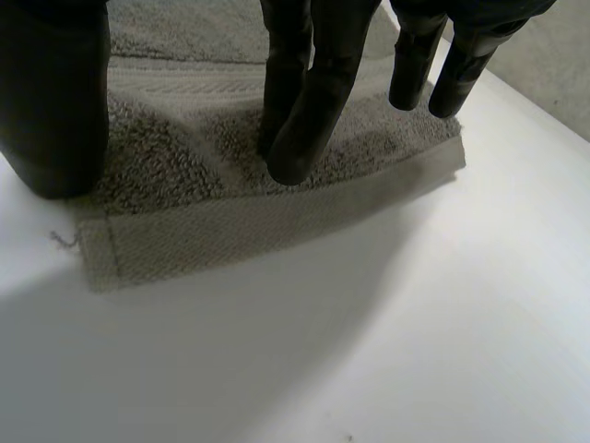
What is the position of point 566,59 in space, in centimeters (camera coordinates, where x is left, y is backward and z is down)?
(-40.5, -53.1, -23.4)

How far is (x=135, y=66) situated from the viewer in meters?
0.143

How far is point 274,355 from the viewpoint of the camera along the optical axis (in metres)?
0.114

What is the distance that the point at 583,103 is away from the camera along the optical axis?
0.537m

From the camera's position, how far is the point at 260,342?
114 millimetres

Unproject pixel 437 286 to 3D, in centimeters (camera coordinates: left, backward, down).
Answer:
(-6.3, -15.6, 2.9)

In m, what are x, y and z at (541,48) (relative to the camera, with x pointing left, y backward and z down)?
(-0.378, -0.544, -0.257)

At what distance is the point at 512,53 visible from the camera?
0.566 m

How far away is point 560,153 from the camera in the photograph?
1.243 ft

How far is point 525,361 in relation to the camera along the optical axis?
15.3 centimetres

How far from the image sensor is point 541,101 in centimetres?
56.7

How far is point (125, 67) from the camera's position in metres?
0.144
